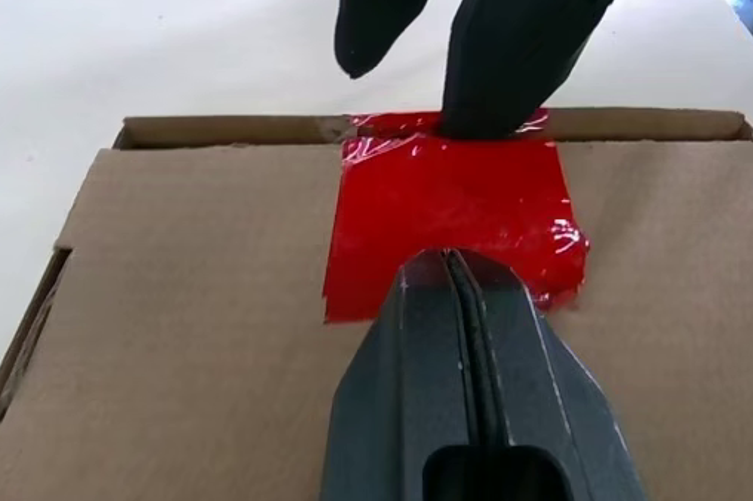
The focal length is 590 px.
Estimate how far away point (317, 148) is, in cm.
12.4
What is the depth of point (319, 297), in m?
0.104
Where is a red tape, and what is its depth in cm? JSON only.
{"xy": [449, 209], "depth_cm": 11.3}
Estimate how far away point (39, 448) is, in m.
0.088
